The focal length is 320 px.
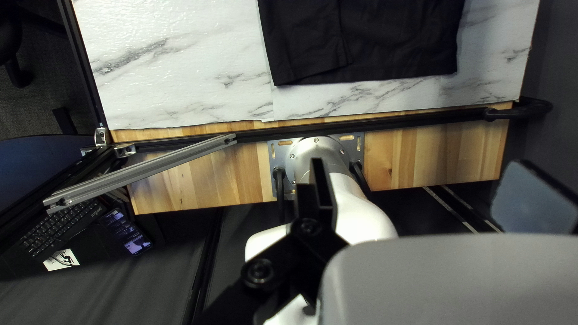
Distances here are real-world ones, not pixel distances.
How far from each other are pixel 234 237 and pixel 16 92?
4.077 ft

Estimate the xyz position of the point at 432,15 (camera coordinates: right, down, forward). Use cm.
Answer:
(25.6, -24.9, 53.2)

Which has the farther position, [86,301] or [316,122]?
[86,301]

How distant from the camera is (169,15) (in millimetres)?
520

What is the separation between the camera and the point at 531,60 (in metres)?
0.61

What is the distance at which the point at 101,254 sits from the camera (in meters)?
0.93

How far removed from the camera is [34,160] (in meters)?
0.81

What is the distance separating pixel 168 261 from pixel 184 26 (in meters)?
0.73

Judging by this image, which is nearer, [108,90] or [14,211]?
[14,211]

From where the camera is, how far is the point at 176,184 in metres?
0.64

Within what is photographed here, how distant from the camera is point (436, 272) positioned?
0.07m

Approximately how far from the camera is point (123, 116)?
0.58m

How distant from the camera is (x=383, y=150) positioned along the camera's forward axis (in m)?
0.63

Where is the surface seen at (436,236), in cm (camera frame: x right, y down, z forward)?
(4.0, 1.8, 8.0)

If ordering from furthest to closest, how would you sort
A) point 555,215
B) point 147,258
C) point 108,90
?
point 147,258 → point 108,90 → point 555,215

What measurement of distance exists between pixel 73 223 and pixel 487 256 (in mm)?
1003

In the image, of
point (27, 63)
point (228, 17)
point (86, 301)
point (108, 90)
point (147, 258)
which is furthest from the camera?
point (27, 63)

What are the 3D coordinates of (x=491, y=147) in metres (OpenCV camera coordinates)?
(0.424, -0.035, 0.635)

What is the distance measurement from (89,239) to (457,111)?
972mm

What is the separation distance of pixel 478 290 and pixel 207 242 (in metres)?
1.04

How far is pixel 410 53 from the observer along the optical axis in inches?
21.74

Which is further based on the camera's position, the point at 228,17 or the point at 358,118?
the point at 358,118

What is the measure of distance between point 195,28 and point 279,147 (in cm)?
25.5
